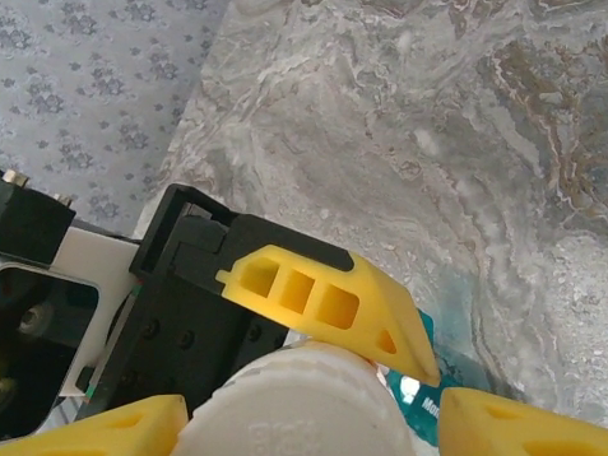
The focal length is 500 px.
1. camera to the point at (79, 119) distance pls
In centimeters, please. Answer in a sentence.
Relative to the camera, the point at (79, 119) sits at a depth of 69.9cm.
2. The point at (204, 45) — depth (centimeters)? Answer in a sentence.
The point at (204, 45) lies at roughly 77.8cm from the camera.
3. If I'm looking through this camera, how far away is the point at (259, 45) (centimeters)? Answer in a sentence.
The estimated depth of the point at (259, 45) from the camera is 62.6cm.
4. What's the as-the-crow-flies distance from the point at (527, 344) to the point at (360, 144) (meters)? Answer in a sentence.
The Euclidean distance from the point at (527, 344) to the point at (360, 144) measures 0.227m.
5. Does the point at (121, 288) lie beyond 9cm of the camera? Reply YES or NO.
YES
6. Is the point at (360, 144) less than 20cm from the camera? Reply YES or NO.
NO
